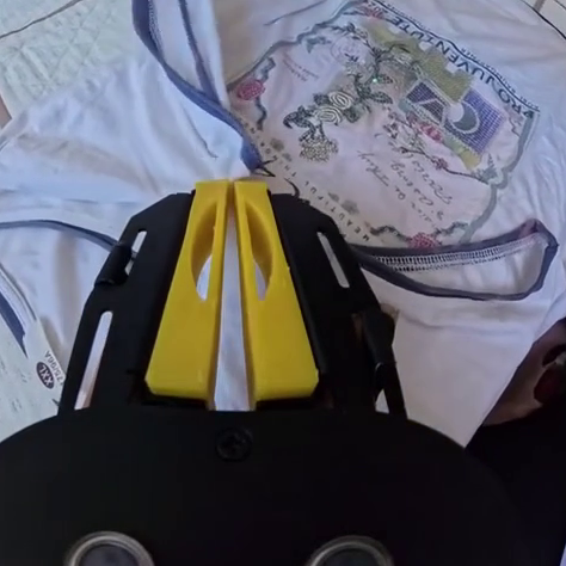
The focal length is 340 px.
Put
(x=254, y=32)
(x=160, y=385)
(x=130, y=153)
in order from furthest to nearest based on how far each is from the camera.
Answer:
(x=254, y=32), (x=130, y=153), (x=160, y=385)

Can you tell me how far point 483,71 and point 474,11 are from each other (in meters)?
0.116

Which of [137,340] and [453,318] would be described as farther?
[453,318]

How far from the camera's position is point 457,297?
178 millimetres

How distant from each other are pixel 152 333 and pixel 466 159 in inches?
8.61

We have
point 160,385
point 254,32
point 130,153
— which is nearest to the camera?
point 160,385

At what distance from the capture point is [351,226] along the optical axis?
0.179 m

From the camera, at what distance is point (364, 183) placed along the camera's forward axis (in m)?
0.186

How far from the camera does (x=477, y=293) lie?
18.1 cm

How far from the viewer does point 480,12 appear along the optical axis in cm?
25.5

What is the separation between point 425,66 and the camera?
0.217m

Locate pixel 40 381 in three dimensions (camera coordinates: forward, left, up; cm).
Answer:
(14.4, 12.0, -6.0)

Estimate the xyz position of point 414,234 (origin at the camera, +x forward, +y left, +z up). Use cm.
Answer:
(18.3, -7.4, 2.4)

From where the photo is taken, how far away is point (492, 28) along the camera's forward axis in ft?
0.818

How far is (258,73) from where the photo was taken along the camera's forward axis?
196 millimetres

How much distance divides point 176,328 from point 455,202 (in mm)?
184

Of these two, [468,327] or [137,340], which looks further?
[468,327]

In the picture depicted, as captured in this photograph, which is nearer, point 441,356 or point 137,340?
point 137,340

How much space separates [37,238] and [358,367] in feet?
0.593

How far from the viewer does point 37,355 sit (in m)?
0.137

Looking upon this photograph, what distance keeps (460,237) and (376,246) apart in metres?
0.057

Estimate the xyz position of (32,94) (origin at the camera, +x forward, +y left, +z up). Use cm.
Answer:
(18.5, 19.8, 14.0)

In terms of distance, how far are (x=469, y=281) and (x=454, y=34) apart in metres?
0.232
